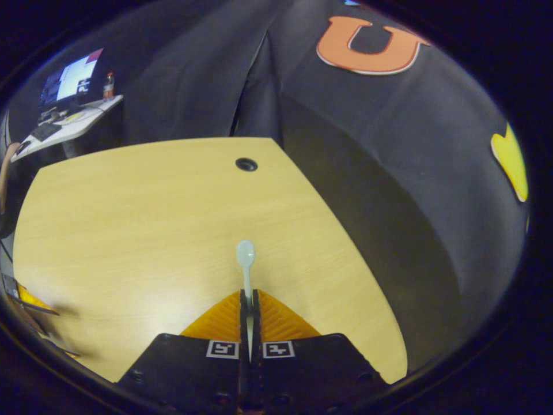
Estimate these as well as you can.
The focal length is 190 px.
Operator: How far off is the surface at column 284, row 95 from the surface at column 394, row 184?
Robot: 46.1 centimetres
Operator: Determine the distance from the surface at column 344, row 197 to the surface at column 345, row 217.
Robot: 4.8 centimetres
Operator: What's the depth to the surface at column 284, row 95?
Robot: 49.6 centimetres
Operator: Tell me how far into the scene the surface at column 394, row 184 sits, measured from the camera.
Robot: 26.9 centimetres
